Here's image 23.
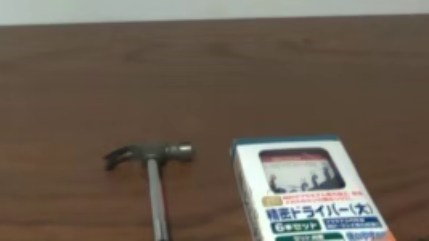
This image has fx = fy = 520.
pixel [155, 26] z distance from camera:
599 mm
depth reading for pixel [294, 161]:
367 mm
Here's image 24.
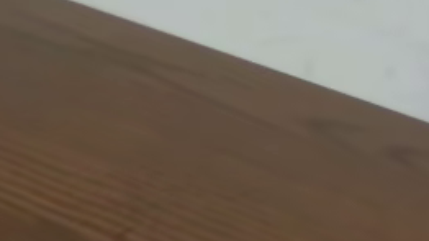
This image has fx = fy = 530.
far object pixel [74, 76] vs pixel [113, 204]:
pixel [74, 76]
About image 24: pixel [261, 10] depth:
609 mm
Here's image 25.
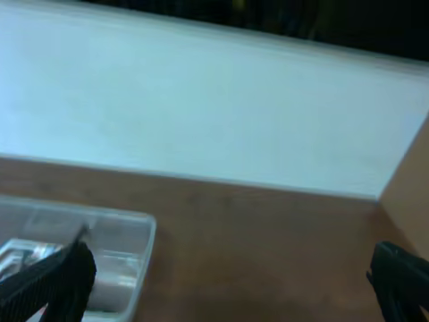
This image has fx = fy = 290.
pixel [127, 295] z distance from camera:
487 mm
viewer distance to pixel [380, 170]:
780 mm
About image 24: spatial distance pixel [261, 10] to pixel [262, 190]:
262 mm
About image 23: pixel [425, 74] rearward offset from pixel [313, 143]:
144 mm
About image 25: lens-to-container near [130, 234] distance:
521 mm
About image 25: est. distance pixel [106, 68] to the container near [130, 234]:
363 mm
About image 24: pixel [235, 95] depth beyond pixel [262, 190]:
136 mm
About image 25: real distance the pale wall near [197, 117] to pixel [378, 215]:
553 mm
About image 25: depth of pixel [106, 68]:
641 mm
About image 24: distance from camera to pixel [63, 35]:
592 mm
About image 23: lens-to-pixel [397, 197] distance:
377 mm
